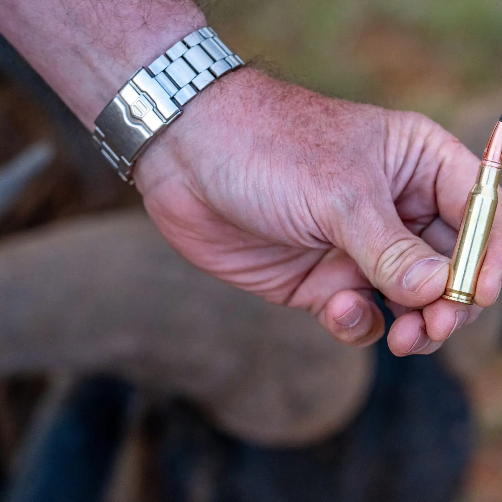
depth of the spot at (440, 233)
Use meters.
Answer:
0.463 meters
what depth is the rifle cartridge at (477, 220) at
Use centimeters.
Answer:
40.4 centimeters
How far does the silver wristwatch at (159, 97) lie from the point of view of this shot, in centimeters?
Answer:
45.4 centimeters
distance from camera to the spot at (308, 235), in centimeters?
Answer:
44.6 centimeters
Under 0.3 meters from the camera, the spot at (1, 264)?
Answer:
no
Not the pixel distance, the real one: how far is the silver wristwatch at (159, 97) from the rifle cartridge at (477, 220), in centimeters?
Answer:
13.7 centimeters
